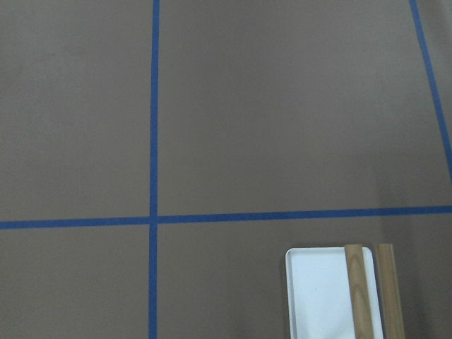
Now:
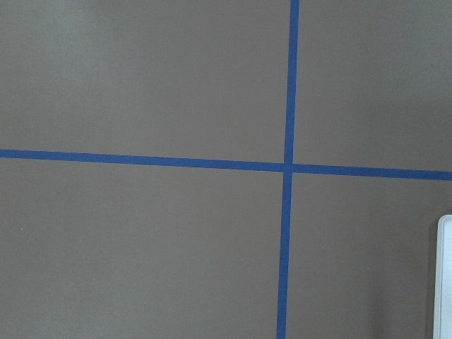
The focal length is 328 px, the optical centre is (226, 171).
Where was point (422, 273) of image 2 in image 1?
[278, 304]
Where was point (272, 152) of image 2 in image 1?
[138, 207]
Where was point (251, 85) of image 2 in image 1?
[119, 151]
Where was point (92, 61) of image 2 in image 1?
out of view
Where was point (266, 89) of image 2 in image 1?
[132, 153]
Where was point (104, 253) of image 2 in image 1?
out of view
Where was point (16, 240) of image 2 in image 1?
out of view
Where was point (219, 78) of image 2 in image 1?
[90, 147]
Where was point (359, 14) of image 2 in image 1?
[207, 88]
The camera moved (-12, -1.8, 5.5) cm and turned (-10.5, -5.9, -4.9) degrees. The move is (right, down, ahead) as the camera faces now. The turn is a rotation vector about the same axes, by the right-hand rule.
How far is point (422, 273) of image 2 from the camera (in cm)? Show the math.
In image 1: (278, 304)
Lens distortion: small
Without the rotation = (278, 304) rotated by (10.5, 5.9, 4.9) degrees = (301, 245)
Disparity in x = 301 - 422 = -121 px
Pixels from centre = 301 - 226 = 75 px
Depth = (focal length * move right - pixels from centre * move ahead) / disparity = (328 * (-12) - 75 * 5.5) / (-121) = (-3936 - 412.5) / (-121) = -4348.5 / (-121) = 35.9 cm
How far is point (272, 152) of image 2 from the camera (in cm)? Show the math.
In image 1: (138, 207)
Lens distortion: small
Without the rotation = (138, 207) rotated by (10.5, 5.9, 4.9) degrees = (173, 141)
Disparity in x = 173 - 272 = -99 px
Pixels from centre = 173 - 226 = -53 px
Depth = (focal length * move right - pixels from centre * move ahead) / disparity = (328 * (-12) - (-53) * 5.5) / (-99) = (-3936 - (-291.5)) / (-99) = -3644.5 / (-99) = 36.8 cm
